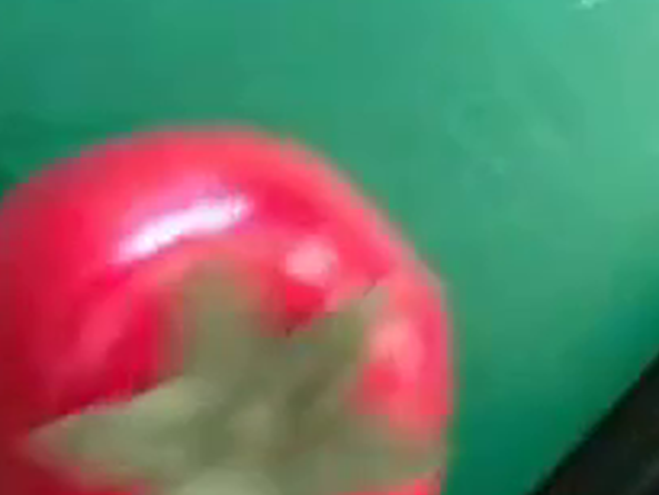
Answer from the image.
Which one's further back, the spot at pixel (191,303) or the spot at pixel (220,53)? The spot at pixel (220,53) is the more distant one.
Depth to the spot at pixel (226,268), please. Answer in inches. The spot at pixel (226,268) sits about 4.8 inches away.
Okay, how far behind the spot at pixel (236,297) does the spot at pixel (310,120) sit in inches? The spot at pixel (310,120) is farther by 2.7 inches.
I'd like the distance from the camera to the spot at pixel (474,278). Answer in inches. 8.3 inches, roughly.
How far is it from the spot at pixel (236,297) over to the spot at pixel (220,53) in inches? About 2.8 inches, straight-line.
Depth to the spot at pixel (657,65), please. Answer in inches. The depth is 8.8 inches.
